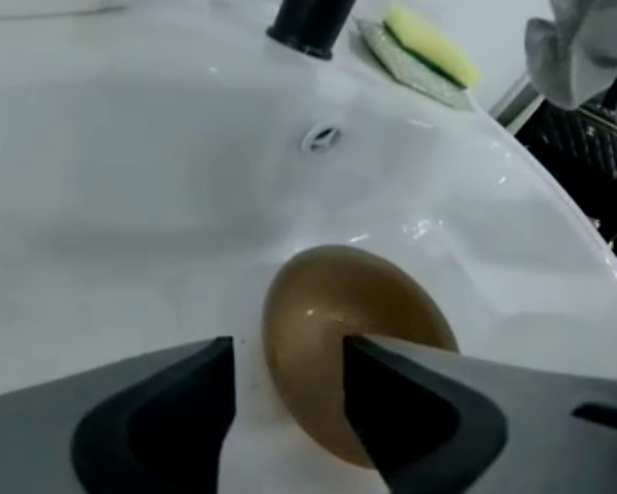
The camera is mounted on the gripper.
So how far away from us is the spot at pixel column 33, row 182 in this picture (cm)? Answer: Approximately 8.2 cm.
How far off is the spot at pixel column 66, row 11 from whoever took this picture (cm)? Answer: Roughly 6.1 cm.
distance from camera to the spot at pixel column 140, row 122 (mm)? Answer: 92 mm from the camera.
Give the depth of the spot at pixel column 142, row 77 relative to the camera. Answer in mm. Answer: Approximately 82 mm.
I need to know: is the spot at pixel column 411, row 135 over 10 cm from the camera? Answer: Yep.
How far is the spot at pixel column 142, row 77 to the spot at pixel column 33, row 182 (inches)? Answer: Best guess: 2.6 in.
